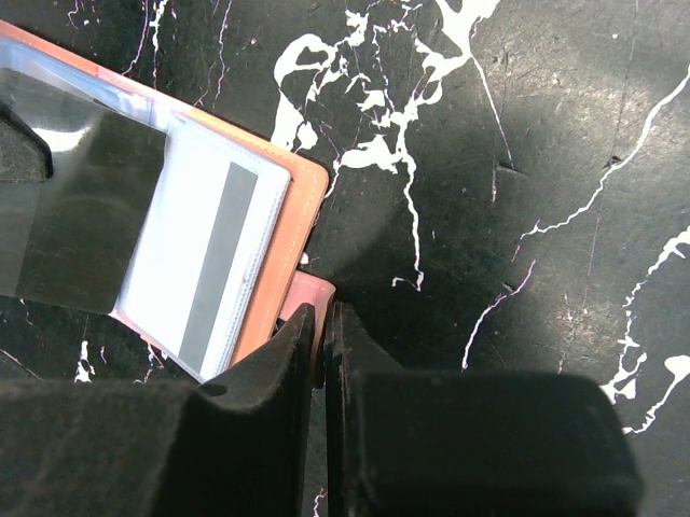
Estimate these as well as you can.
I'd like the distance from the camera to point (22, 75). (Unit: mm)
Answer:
143 mm or so.
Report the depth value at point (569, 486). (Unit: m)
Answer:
Looks like 0.029 m.
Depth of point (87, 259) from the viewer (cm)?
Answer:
About 16.9 cm from the camera.
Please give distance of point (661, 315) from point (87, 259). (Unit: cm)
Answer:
Estimated: 20.2 cm.
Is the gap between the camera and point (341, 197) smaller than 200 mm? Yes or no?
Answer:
yes
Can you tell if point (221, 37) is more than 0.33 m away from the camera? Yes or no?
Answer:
no
